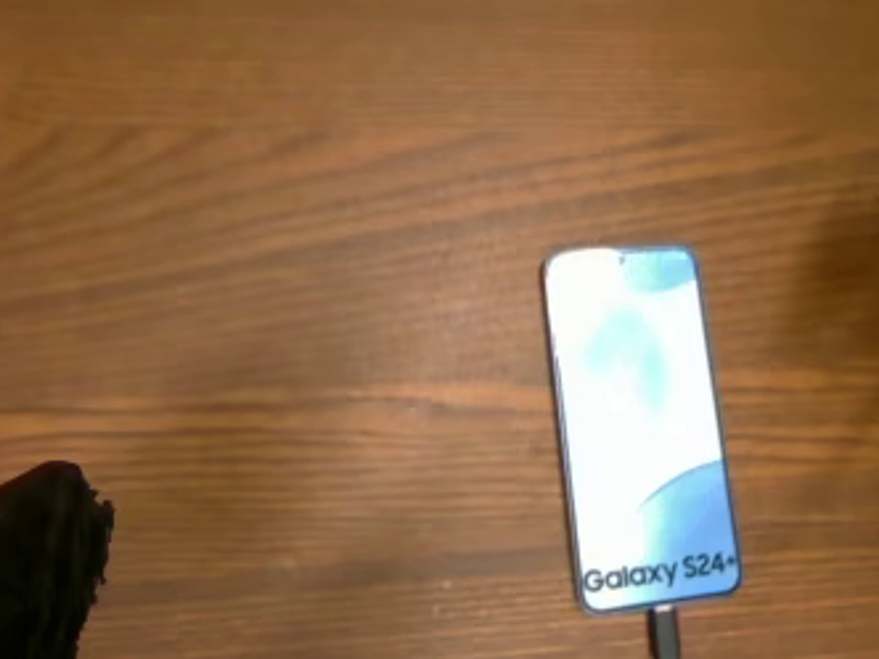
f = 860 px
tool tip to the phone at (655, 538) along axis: 8in
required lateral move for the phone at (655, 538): right
